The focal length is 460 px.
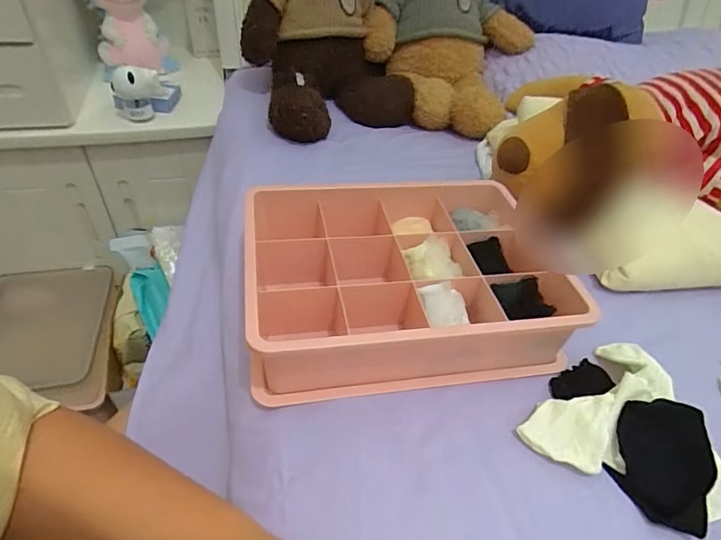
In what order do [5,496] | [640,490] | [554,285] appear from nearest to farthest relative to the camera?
[5,496] < [640,490] < [554,285]

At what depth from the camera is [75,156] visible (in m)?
0.793

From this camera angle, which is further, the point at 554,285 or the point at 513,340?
the point at 554,285

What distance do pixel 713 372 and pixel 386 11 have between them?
2.459ft

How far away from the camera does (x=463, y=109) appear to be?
73.2 centimetres

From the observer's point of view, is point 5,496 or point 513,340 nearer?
point 5,496

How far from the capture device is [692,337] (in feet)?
1.561

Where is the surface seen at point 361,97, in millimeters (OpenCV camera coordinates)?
(2, -305, 805)

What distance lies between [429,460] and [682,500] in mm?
188

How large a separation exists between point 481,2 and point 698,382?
716mm

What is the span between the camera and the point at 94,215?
2.890ft

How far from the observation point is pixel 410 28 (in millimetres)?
813

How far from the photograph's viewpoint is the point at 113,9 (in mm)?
837

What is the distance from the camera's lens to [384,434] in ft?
1.181

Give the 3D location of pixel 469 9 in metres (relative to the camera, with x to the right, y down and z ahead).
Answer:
(0.195, -0.464, 0.811)

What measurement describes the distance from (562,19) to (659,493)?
0.888m

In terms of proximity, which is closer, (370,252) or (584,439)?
(584,439)

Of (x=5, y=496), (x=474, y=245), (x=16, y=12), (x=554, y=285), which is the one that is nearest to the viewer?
(x=5, y=496)

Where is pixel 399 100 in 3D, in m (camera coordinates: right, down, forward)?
(0.065, -0.280, 0.749)

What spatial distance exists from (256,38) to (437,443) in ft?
2.285

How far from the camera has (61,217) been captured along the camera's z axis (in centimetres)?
86.7

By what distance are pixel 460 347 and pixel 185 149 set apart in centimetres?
66.4

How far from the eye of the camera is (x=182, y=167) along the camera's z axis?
0.837m
